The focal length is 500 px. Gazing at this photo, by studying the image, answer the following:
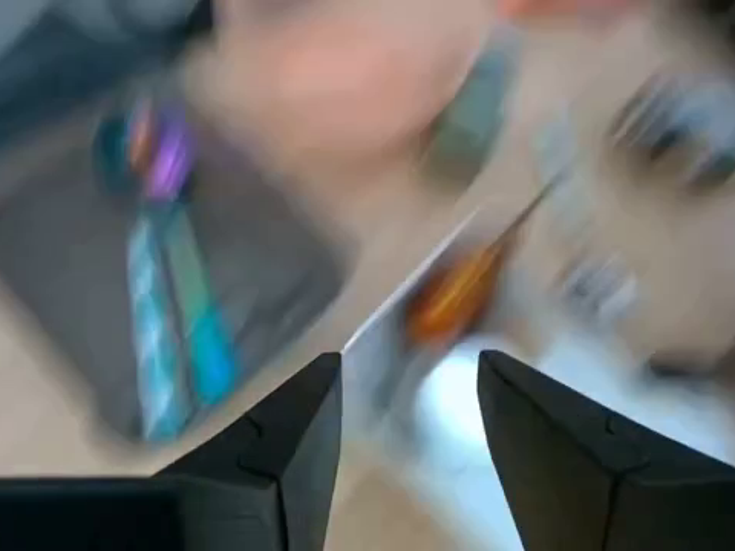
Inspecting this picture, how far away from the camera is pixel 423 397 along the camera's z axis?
1.009ft

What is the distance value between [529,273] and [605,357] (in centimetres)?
8.0

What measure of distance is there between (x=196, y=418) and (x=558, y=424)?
244 millimetres

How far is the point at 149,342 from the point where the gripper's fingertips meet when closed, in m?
0.207

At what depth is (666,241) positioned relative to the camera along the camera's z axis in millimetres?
400

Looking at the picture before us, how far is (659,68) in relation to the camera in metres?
0.464

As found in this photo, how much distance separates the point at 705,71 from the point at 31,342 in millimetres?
599

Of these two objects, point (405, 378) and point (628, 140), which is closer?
point (405, 378)

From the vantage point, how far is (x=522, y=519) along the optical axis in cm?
8.4

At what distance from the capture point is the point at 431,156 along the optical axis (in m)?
0.354

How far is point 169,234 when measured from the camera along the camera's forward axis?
289mm

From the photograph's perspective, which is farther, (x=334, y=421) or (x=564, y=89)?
(x=564, y=89)

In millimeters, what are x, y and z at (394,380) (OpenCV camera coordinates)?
(16, 65, 306)

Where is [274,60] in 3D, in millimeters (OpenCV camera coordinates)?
(-68, -157, 362)

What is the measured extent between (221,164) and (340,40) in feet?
0.461

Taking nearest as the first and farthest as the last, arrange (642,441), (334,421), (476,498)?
(642,441) → (334,421) → (476,498)

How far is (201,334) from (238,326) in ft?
0.071

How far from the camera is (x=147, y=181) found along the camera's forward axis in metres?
0.289

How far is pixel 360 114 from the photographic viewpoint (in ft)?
1.186

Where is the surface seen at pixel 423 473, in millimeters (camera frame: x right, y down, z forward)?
(33, 118, 295)

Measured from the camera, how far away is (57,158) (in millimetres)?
300

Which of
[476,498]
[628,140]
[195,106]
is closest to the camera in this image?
[476,498]

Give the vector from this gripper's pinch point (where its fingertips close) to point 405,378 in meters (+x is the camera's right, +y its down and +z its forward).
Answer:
(0.015, 0.044, 0.198)

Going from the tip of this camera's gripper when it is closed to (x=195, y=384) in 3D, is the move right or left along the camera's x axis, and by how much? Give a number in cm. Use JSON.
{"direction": "left", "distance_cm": 10.4}

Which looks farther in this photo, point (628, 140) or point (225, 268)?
point (628, 140)

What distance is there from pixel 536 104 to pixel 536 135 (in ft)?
0.100

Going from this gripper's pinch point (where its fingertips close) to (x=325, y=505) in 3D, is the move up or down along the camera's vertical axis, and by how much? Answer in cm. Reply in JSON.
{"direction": "down", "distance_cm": 2.0}
